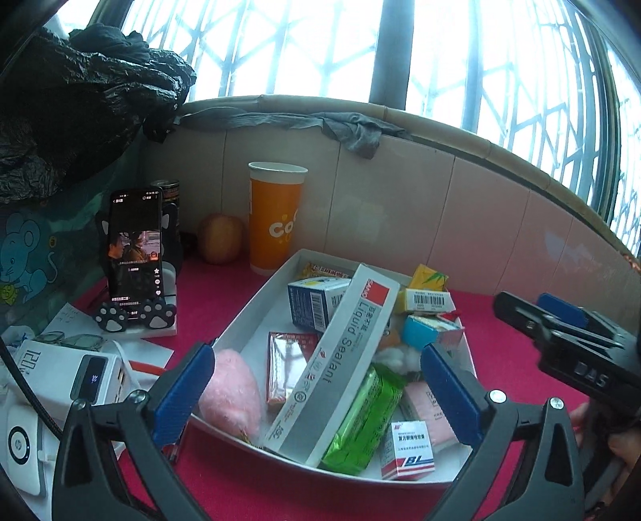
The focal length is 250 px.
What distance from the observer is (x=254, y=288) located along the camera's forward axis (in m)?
0.353

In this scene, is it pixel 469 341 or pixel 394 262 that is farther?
pixel 394 262

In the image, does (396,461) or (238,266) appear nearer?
(396,461)

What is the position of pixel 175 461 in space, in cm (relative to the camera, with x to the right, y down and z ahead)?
(-11.0, 14.7, 12.5)

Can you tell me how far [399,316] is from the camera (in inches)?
8.63

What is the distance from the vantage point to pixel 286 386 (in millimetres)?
194

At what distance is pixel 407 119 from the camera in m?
0.345

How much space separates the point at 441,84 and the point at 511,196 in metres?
0.352

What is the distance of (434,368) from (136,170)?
519 mm

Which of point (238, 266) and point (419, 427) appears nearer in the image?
point (419, 427)

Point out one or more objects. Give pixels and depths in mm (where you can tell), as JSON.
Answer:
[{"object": "paw-shaped stand", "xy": [158, 314], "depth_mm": 225}, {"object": "red-and-white medicine box", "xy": [409, 449], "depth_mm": 141}, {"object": "white power bank", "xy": [76, 381]}, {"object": "long grey Liquid Sealant box", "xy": [337, 361], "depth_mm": 176}, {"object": "apple", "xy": [220, 239], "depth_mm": 359}, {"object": "orange paper cup", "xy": [277, 217], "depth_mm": 335}]

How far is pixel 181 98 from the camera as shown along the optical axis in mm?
306

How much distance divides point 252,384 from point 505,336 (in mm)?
410

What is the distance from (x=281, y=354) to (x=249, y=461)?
10.7 centimetres

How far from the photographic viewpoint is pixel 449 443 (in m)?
0.154

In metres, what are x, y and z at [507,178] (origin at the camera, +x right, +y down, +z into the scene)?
(0.360, -0.176, 0.340)

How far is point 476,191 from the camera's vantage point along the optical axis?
0.361 m

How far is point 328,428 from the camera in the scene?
14.9 centimetres
